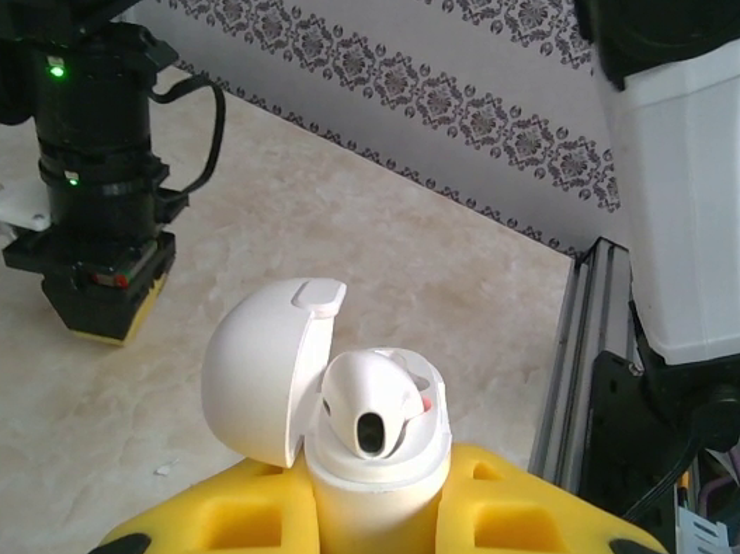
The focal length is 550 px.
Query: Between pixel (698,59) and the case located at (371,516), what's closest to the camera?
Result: The case located at (371,516)
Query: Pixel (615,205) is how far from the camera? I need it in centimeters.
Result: Approx. 66.0 cm
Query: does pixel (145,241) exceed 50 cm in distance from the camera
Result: No
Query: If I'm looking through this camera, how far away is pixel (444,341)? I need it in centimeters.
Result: Approx. 48.0 cm
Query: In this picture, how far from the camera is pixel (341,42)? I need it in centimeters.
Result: Approx. 68.5 cm
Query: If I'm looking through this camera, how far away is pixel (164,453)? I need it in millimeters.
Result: Approx. 341 mm
